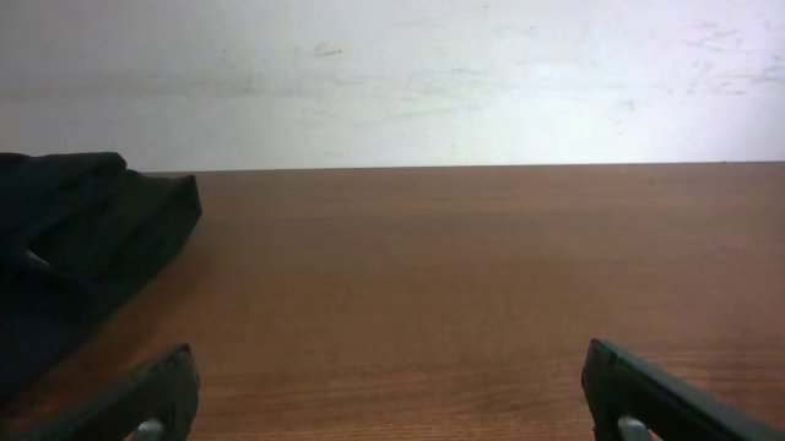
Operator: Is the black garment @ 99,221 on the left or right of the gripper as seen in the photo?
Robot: left
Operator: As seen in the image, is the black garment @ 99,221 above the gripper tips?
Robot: yes
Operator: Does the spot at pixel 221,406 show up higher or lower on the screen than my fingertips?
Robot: lower
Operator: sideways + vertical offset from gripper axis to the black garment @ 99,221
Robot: left 242 millimeters, down 70 millimeters
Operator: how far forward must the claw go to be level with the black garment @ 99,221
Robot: 220 millimeters
